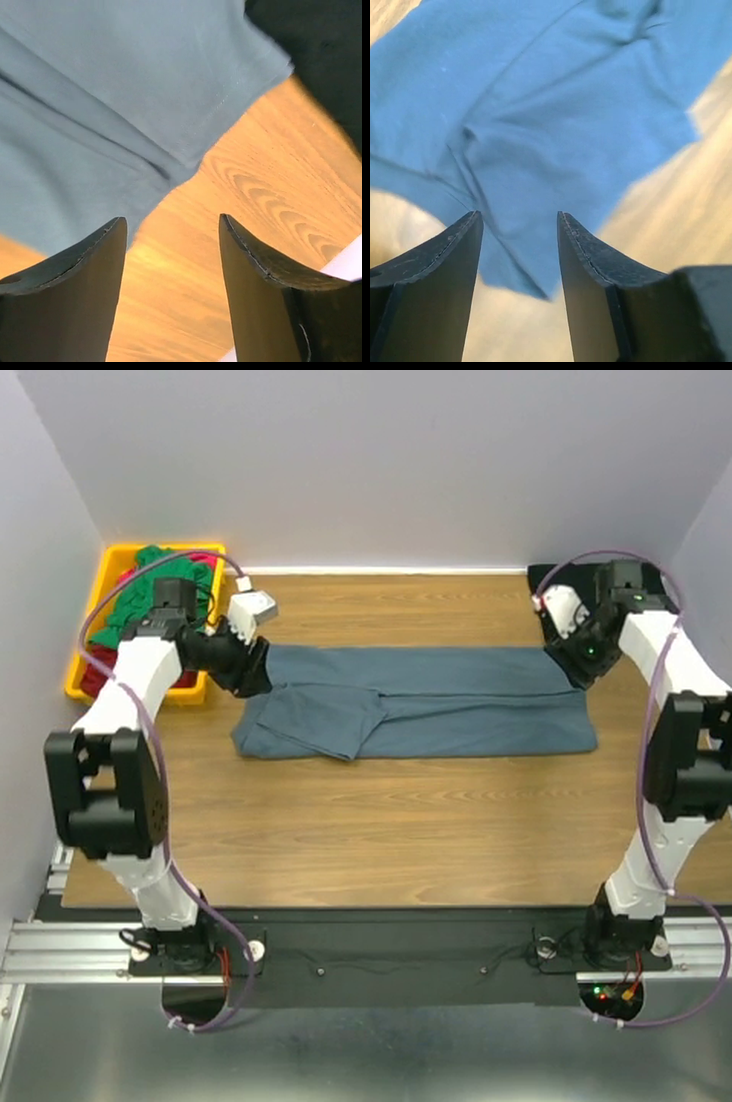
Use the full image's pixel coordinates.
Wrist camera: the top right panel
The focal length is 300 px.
Looking down the gripper's axis, the fingertips are behind the cloth located at (x=536, y=98) by 143mm.
In the photo, the cloth located at (x=536, y=98) is found to the right of the gripper.
